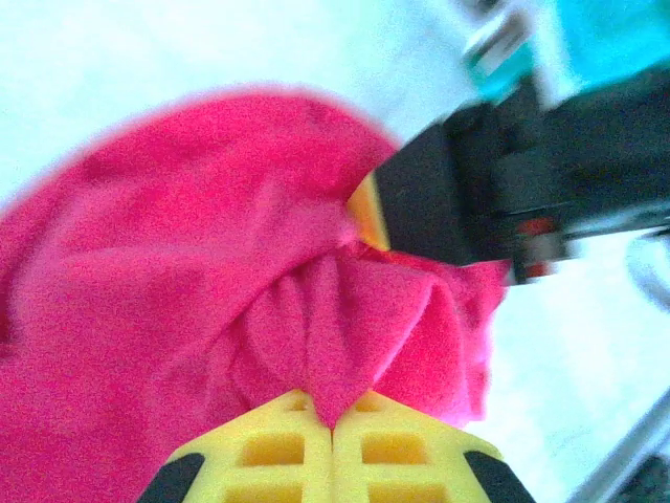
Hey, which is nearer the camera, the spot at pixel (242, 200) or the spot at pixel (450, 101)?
The spot at pixel (242, 200)
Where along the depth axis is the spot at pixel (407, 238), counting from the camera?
17.5 cm
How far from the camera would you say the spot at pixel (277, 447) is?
7.2 cm
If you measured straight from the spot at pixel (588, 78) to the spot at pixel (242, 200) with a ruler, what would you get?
27.4 cm
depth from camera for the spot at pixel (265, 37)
27.9 cm
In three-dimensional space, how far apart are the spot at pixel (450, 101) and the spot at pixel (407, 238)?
22.7 cm
